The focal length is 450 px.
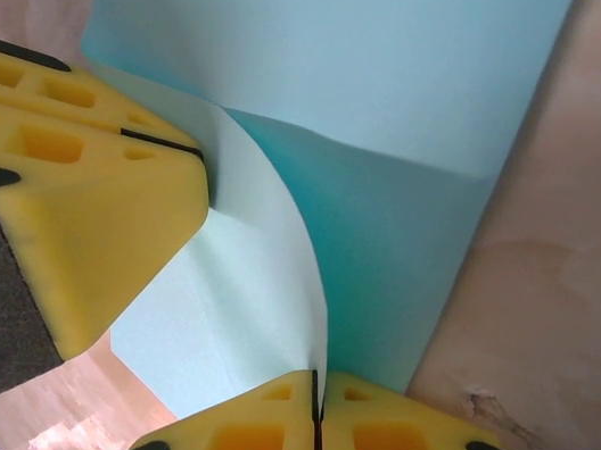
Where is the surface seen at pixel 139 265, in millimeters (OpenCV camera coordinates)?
(-29, 7, 82)

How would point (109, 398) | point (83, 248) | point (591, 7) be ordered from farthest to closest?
point (109, 398) → point (83, 248) → point (591, 7)

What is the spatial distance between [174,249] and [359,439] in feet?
0.162

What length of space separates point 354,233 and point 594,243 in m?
0.036

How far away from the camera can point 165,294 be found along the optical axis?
4.84 inches

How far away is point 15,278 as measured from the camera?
65 millimetres

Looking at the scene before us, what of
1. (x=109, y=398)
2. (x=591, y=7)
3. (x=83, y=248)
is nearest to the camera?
(x=591, y=7)

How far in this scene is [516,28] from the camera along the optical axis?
0.177ft

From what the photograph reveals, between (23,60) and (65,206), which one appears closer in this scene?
(65,206)

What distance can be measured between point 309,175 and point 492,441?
0.051 meters

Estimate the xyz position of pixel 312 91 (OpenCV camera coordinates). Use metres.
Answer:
(0.002, -0.022, 0.075)

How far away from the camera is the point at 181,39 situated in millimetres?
91

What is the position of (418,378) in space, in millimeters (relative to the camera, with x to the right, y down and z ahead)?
(21, 27, 79)

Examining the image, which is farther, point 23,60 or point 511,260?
point 23,60

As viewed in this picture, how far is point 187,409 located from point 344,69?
0.362ft

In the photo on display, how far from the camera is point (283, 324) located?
0.310 ft

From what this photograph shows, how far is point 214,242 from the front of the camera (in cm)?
10.1

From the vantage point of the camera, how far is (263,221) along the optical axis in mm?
89

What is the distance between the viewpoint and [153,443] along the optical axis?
64 mm

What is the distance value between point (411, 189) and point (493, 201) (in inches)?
0.49

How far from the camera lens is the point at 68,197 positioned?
0.064 m

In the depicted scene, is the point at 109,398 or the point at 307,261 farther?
the point at 109,398
